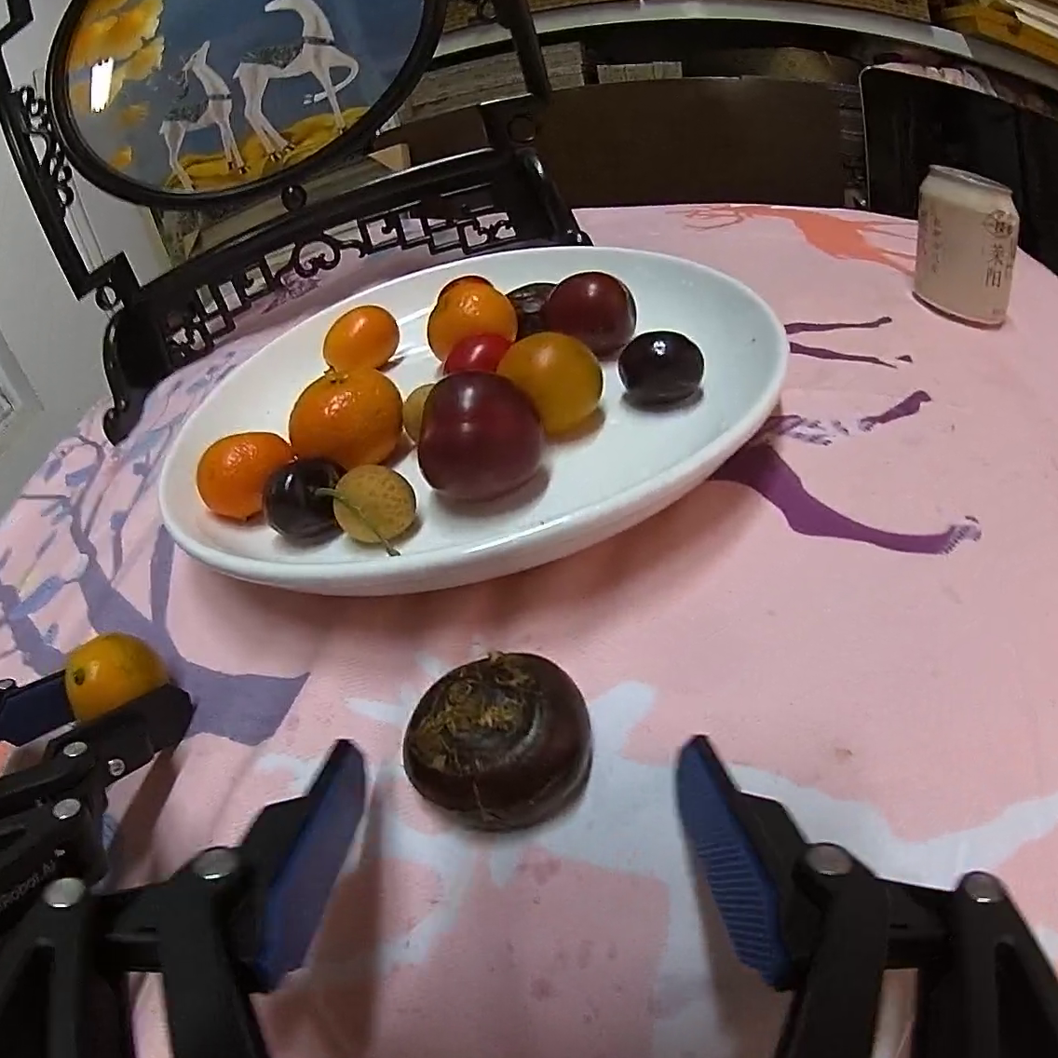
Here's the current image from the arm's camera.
(1) If the robot clears objects from left to right in the image, which does it pick first, the dark brown round fruit seen at (591, 306) or the citrus fruit seen at (235, 470)?
(A) the citrus fruit (B) the dark brown round fruit
Solution: (A)
(2) If the dark brown chestnut-like fruit seen at (498, 743) tows the citrus fruit seen at (235, 470) behind it, which way is the pair heading in the image, right or left?
(A) left (B) right
Solution: (B)
(3) Does the part of the pink cloth seen at (969, 613) fall inside the left half of the frame?
(A) no (B) yes
Solution: (A)
